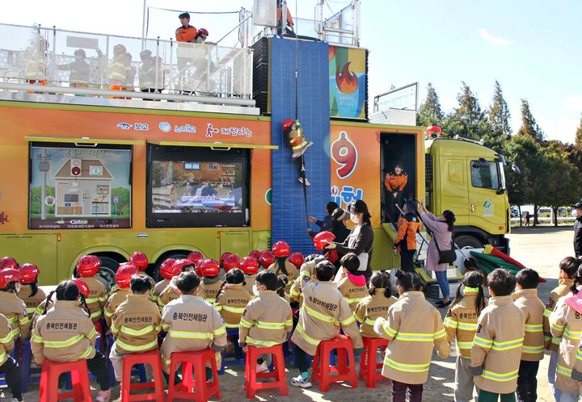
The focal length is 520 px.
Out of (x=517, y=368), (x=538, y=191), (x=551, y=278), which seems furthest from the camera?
(x=538, y=191)

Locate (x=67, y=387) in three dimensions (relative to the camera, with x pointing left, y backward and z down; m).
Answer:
(2.34, -5.44, 1.95)

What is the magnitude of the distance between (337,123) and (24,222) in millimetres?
5396

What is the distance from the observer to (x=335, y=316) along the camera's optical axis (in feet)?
16.8

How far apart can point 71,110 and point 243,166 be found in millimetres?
2798

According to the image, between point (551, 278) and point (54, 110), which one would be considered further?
point (551, 278)

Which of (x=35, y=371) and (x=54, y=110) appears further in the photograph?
(x=54, y=110)

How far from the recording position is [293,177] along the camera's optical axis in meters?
9.05

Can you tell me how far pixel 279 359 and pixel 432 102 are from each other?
169 ft

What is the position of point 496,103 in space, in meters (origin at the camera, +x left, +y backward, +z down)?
(-22.21, -55.97, -10.52)

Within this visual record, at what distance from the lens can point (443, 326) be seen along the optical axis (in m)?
4.30

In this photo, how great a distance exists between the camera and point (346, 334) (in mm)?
5215

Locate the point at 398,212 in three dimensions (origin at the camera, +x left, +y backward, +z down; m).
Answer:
(-2.13, -10.21, 0.23)

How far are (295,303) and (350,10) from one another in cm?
653

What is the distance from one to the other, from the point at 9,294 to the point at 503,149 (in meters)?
34.8

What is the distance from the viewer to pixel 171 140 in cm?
820

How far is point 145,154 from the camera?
8.12 m

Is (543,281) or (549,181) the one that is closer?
(543,281)

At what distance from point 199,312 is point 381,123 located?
6374mm

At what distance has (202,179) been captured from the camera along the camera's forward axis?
28.0 ft

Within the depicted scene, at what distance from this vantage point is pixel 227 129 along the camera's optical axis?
859 cm

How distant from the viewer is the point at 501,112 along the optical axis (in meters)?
55.3

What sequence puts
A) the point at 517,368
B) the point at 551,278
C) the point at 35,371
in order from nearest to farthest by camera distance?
the point at 517,368
the point at 35,371
the point at 551,278
